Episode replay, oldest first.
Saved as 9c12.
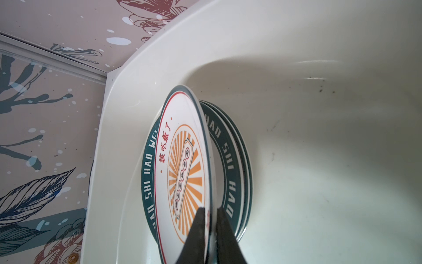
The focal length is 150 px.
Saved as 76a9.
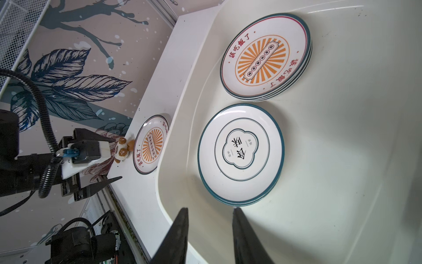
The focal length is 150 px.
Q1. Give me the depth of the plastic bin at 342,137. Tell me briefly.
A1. Estimated at 21.9 cm.

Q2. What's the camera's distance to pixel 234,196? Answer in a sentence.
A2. The depth is 26.9 cm.

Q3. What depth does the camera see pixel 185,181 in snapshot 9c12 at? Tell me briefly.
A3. 14.6 cm or so.

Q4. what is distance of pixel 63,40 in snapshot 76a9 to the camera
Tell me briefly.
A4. 47.2 cm or so.

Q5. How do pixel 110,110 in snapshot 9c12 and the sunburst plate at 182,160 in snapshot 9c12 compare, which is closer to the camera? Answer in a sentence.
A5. It's the sunburst plate at 182,160 in snapshot 9c12.

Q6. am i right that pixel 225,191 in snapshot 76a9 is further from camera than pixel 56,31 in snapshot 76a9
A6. no

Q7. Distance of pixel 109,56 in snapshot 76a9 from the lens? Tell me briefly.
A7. Estimated at 56.3 cm.

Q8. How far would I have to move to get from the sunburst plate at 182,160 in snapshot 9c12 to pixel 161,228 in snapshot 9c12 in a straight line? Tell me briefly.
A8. Just about 10.6 cm.

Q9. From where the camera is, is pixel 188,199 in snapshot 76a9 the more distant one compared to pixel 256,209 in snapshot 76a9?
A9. yes

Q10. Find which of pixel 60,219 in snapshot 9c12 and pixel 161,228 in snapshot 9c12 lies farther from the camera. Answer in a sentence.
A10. That's pixel 60,219 in snapshot 9c12.

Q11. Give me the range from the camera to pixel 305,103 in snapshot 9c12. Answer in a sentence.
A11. I'd estimate 12.8 cm.

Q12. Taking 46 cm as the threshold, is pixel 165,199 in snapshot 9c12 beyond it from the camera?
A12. no

